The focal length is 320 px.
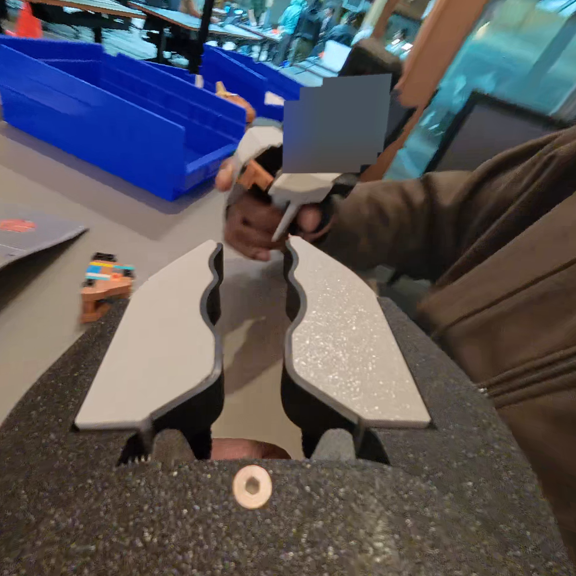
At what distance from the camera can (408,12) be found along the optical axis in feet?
15.926

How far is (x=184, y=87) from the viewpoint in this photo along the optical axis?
19.66 inches

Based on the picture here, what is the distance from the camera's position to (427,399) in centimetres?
7.2

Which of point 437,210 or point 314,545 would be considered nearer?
point 314,545

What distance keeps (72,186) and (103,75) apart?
0.983ft

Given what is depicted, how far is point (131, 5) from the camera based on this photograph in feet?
10.329

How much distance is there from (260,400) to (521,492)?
21.2 cm

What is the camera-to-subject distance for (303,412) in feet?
0.248

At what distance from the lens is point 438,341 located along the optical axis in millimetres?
333

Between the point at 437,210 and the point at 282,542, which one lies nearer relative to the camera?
the point at 282,542

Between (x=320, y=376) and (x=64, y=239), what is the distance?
29.6 cm

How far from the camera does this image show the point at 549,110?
3180 millimetres

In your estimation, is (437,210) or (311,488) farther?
(437,210)

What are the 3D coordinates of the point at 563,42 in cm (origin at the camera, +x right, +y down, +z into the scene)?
(267.2, -241.8, 330.6)

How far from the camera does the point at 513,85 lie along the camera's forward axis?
3.648m

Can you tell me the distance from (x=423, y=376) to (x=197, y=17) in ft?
18.520

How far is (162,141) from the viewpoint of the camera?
353 millimetres

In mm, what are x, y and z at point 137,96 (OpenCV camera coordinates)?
(-264, -335, 518)

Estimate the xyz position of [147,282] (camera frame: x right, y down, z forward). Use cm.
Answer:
(-4.4, -0.2, 9.6)

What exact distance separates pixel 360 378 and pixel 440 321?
295 mm

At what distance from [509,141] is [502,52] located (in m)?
4.360
